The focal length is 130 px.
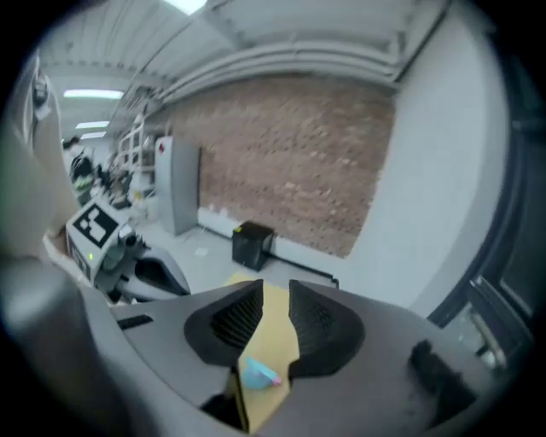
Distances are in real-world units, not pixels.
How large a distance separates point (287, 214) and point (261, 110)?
4.797ft

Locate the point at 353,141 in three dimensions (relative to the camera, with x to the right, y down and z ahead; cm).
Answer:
(85.8, -86.7, 117.2)

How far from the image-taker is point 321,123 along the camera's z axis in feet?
4.042

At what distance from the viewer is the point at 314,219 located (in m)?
1.618

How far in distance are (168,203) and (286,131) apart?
212.8 centimetres

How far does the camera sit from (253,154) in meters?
1.652

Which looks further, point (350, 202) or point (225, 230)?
point (225, 230)

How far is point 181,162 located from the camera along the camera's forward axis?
169.3 centimetres

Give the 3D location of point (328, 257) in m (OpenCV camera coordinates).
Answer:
(0.722, 0.524, 1.684)

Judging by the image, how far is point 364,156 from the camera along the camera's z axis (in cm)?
117.9

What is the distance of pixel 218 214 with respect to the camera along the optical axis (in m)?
2.198

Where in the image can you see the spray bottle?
(256,374)

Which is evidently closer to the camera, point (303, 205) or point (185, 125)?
point (303, 205)

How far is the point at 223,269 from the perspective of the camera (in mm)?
1601

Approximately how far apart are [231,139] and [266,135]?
0.580 metres

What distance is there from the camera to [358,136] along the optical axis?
113.4 cm

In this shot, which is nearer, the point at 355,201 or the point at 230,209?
the point at 355,201

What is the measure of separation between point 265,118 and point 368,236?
6.172 ft
